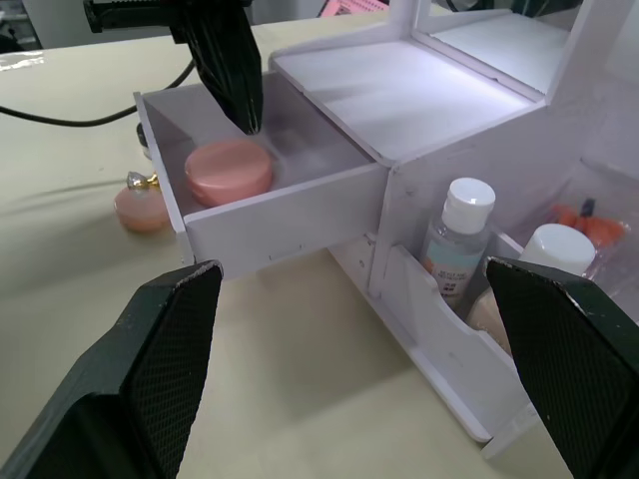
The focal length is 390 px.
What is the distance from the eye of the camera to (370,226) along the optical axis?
0.743ft

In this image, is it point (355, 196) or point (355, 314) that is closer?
point (355, 196)

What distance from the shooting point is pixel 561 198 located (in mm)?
305

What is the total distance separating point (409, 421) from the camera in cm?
22.1

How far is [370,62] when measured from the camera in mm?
299

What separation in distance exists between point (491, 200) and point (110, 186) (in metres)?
0.337

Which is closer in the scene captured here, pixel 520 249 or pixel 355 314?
pixel 520 249

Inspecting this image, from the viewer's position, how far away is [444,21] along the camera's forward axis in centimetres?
35.0

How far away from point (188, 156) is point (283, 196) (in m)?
0.124

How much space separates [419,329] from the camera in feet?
0.779

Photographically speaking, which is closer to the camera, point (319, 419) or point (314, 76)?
point (319, 419)

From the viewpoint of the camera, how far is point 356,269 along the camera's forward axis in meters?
0.271

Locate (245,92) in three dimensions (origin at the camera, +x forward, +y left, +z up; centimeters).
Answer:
(20.7, 3.9, 7.8)

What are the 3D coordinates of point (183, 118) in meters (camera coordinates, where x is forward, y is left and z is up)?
(0.273, 0.095, 0.085)

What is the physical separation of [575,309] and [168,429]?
0.243 ft

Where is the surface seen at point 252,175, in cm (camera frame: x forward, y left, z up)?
(23.6, 4.0, 3.8)

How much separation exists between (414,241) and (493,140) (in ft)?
0.236

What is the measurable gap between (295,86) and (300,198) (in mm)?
129

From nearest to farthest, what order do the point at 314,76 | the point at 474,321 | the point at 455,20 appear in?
the point at 474,321 → the point at 314,76 → the point at 455,20

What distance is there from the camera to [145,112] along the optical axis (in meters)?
0.233

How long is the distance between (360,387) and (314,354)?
3.5 centimetres

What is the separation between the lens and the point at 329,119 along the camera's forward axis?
0.243 m

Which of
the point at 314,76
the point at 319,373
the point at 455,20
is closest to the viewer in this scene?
the point at 319,373
